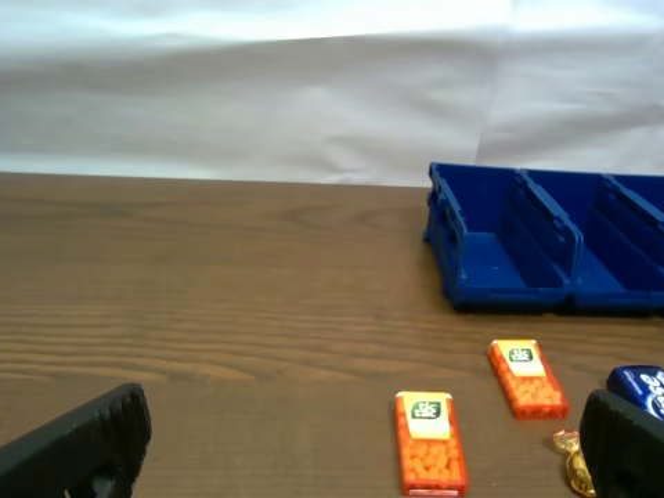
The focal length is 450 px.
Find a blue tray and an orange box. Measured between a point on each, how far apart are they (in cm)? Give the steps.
Blue tray: at (548, 240), depth ≈ 40.0 cm
Orange box: at (430, 451), depth ≈ 26.4 cm
Gap in the image plane ≈ 18.1 cm
Depth gap = 40.0 − 26.4 = 13.6 cm
Distance = √(gap in the image plane² + depth gap²) = √(18.1² + 13.6²) = 22.6 cm
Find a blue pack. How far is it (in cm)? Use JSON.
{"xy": [639, 382], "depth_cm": 30.7}
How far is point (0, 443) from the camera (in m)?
0.264
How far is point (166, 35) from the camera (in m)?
0.510
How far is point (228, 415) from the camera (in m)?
0.291
